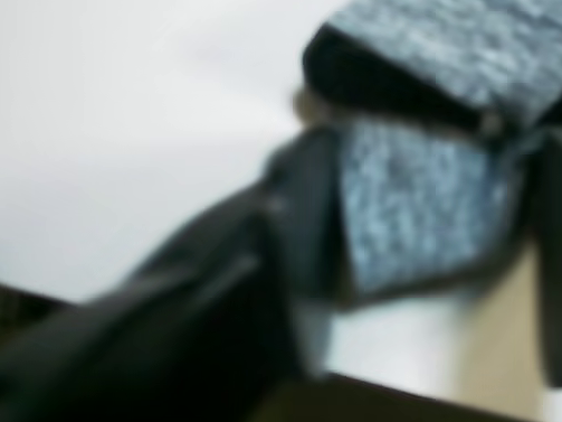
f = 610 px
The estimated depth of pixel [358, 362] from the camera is 12.5 centimeters.
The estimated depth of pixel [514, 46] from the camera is 8.9 centimeters.
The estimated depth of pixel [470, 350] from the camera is 12.0 centimeters.
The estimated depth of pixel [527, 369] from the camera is 11.8 centimeters.
